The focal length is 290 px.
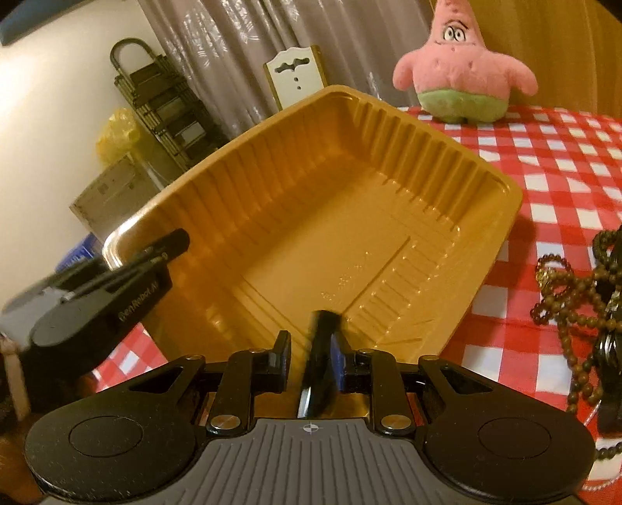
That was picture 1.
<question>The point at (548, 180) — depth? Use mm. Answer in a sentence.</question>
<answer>The camera is separated from the point at (548, 180) by 231 millimetres.</answer>
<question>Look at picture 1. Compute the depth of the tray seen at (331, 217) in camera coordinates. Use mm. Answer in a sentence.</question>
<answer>The distance from the camera to the tray seen at (331, 217) is 268 millimetres.</answer>
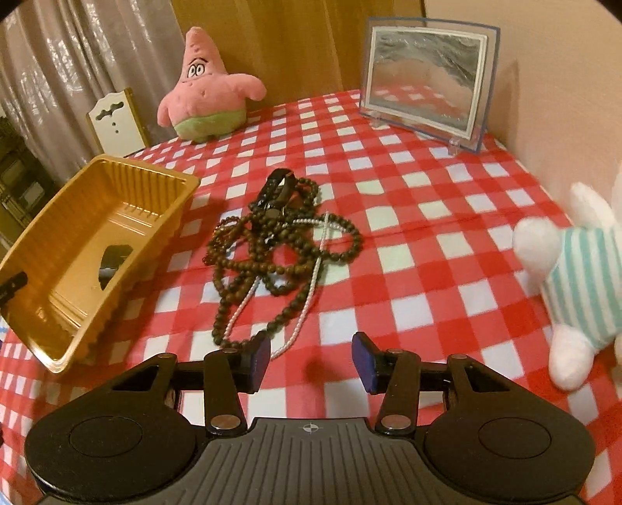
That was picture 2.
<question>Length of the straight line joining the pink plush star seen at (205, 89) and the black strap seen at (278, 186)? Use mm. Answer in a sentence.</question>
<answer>The distance separating the pink plush star seen at (205, 89) and the black strap seen at (278, 186) is roughly 320 millimetres.</answer>
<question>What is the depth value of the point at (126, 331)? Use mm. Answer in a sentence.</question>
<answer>The scene depth at the point at (126, 331) is 250 millimetres.</answer>
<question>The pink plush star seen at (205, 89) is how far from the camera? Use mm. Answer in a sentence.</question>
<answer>The distance between the camera and the pink plush star seen at (205, 89) comes out to 432 millimetres.</answer>
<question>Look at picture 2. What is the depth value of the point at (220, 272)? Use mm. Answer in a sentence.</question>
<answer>The point at (220, 272) sits 266 millimetres from the camera.</answer>
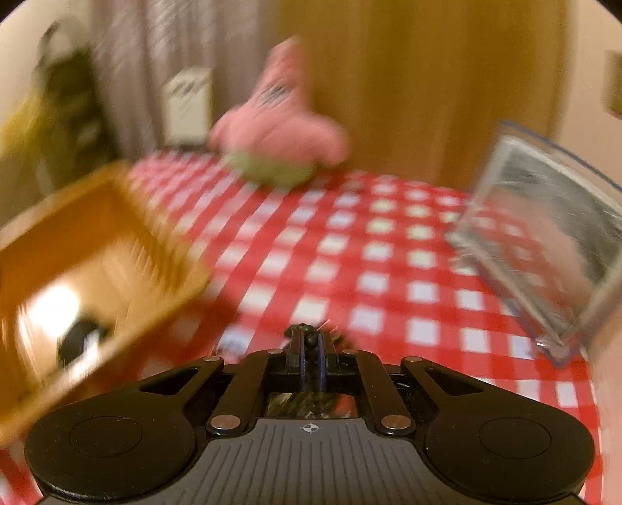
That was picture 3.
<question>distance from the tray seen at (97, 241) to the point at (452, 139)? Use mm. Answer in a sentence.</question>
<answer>The distance from the tray seen at (97, 241) to the point at (452, 139) is 547 millimetres.</answer>
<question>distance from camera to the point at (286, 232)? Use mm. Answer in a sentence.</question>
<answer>The camera sees the point at (286, 232) at a depth of 357 millimetres.</answer>
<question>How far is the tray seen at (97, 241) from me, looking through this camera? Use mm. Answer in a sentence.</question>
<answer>The tray seen at (97, 241) lies at roughly 285 millimetres from the camera.</answer>
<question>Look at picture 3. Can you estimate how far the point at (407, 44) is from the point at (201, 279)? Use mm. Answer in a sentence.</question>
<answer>The Euclidean distance from the point at (201, 279) to the point at (407, 44) measures 443 millimetres.</answer>
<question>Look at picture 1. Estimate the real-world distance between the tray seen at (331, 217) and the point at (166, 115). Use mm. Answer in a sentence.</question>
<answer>Taking depth into account, the tray seen at (331, 217) and the point at (166, 115) are 2051 millimetres apart.</answer>
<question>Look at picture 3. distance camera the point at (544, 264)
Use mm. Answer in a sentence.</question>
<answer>The depth of the point at (544, 264) is 215 millimetres.</answer>
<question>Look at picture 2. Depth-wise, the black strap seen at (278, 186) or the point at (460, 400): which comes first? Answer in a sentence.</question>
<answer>Depth-wise, of the black strap seen at (278, 186) and the point at (460, 400), the nearer is the point at (460, 400).</answer>
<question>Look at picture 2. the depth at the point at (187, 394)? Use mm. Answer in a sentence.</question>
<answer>From the lens, the point at (187, 394) is about 193 millimetres away.</answer>
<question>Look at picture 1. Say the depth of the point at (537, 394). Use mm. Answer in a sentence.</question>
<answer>From the lens, the point at (537, 394) is about 124 millimetres away.</answer>
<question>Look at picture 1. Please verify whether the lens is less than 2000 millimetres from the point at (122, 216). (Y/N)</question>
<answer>Y</answer>
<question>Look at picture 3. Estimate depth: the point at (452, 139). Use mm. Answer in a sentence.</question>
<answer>From where the picture was taken, the point at (452, 139) is about 413 millimetres away.</answer>
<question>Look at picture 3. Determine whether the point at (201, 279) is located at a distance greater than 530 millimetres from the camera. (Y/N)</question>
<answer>N</answer>
